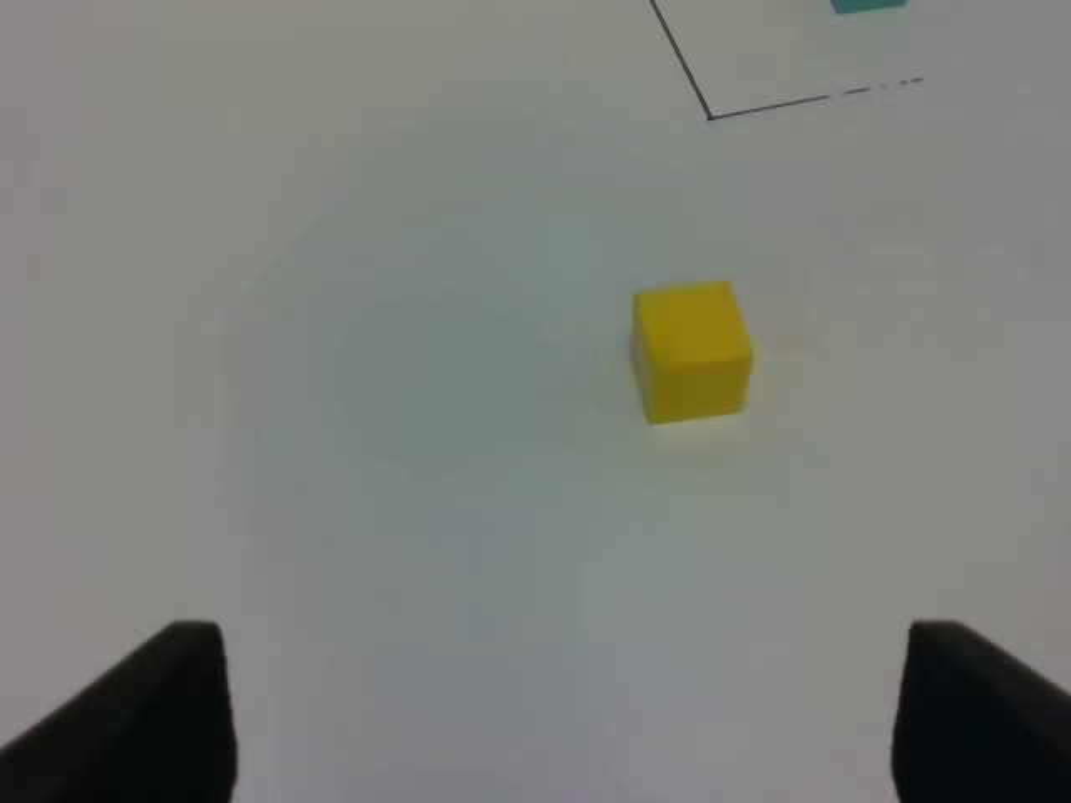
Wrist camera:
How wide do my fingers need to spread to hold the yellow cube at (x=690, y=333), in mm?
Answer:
approx. 48 millimetres
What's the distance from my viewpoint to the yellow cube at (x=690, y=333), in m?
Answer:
approx. 0.398 metres
